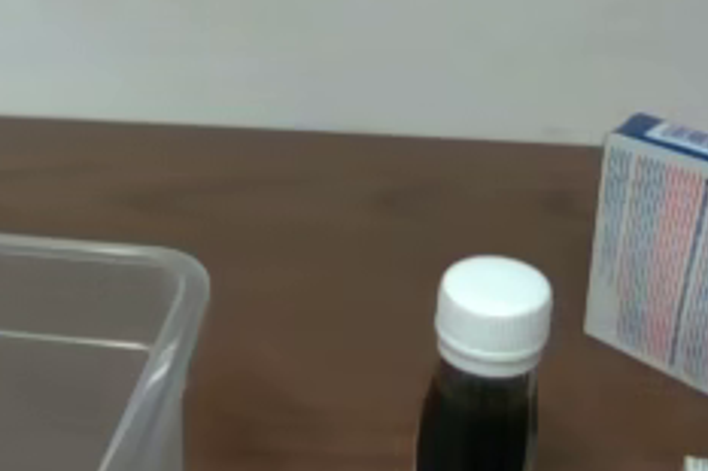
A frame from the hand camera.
Q: Set the gripper width for the white cap at <496, 293>: how wide is it? (in centimetres) Just the number.
A: 2.8
